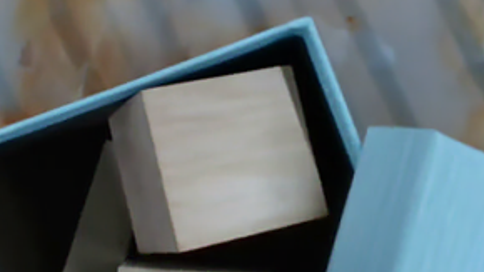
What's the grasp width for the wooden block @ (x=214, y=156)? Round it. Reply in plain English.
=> Just about 8 cm.
